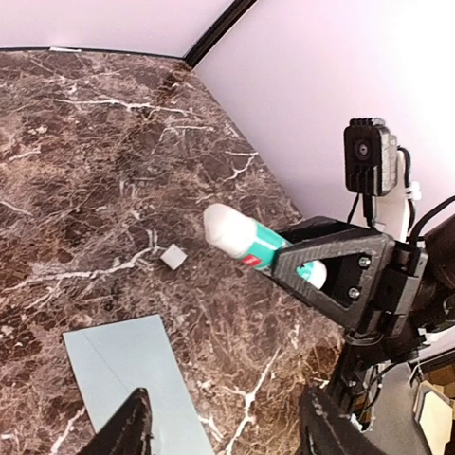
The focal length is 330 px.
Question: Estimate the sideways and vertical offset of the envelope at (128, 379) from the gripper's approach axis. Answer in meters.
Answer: Left: 0.090 meters, down: 0.158 meters.

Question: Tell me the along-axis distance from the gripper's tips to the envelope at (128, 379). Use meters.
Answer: Roughly 0.135 meters.

